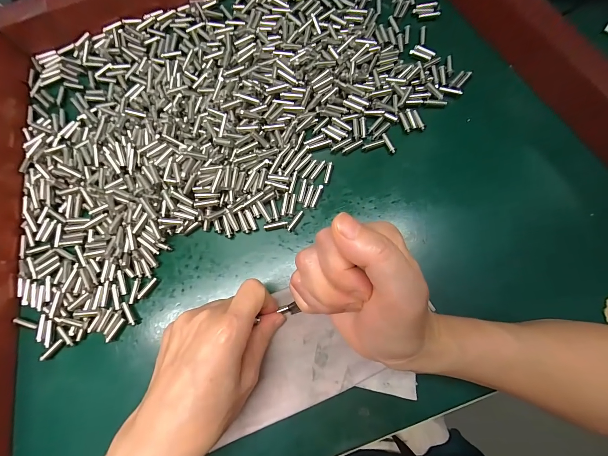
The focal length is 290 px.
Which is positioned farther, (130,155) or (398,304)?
(130,155)

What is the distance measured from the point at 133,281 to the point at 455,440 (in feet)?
1.382

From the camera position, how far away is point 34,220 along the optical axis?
258 millimetres

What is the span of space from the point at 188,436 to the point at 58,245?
0.669 feet

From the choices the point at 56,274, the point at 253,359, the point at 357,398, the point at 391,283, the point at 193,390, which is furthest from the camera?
the point at 56,274

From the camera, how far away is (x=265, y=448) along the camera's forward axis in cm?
21.3

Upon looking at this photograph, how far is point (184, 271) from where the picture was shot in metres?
0.248

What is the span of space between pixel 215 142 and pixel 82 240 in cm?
14.6

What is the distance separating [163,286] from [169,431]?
116mm

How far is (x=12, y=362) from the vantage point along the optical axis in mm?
233

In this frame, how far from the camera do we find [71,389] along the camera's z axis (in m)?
0.235

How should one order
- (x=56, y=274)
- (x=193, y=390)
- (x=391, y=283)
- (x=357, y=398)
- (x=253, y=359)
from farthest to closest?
(x=56, y=274) > (x=357, y=398) > (x=253, y=359) > (x=193, y=390) > (x=391, y=283)

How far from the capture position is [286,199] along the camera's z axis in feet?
0.829

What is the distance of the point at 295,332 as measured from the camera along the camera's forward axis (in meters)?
0.228

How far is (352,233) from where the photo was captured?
0.434 ft

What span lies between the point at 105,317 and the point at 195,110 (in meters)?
0.196

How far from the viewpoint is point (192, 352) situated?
172 mm

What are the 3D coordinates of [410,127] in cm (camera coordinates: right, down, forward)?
(9.6, -9.1, 26.0)

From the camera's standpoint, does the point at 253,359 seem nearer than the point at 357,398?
Yes

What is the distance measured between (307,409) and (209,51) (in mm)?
333

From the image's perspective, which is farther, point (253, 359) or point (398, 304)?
point (253, 359)

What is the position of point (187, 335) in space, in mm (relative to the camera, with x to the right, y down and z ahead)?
(-73, 67, 180)

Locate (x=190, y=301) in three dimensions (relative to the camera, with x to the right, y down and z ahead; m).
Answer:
(-0.096, 0.062, 0.242)
